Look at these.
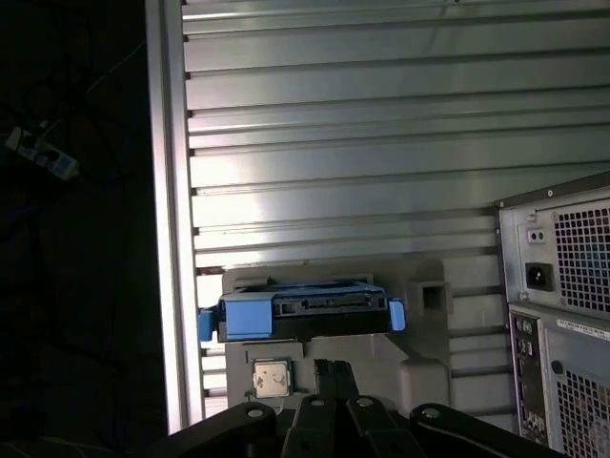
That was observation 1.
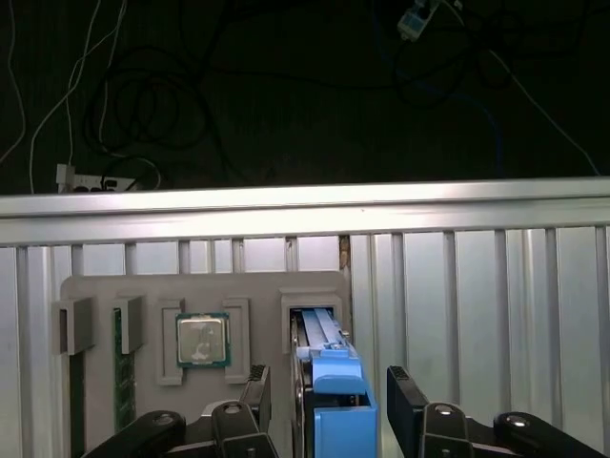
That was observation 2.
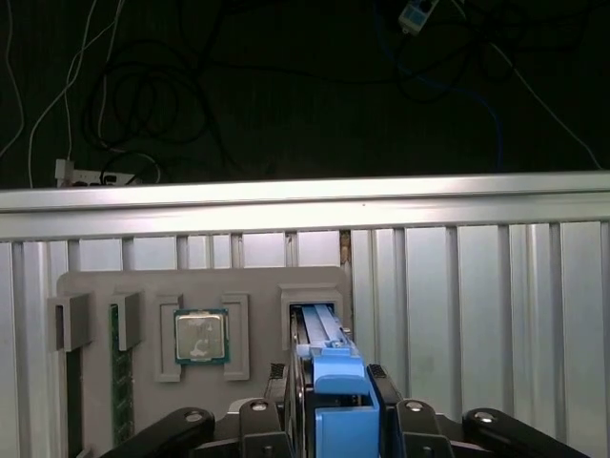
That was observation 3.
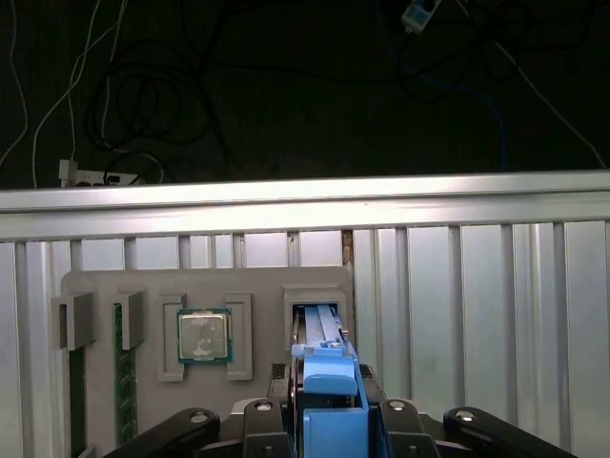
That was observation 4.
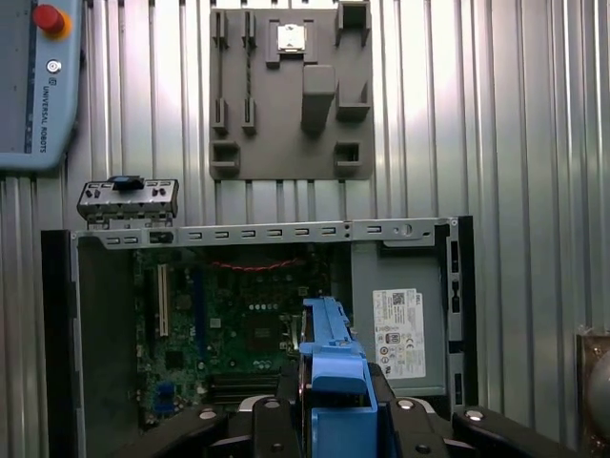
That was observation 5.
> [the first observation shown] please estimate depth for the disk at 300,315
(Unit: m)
0.219 m.
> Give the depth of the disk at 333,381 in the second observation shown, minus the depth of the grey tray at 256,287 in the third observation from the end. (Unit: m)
-0.146 m.
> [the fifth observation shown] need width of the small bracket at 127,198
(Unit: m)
0.042 m.
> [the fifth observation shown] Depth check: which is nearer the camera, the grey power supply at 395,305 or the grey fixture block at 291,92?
The grey power supply.
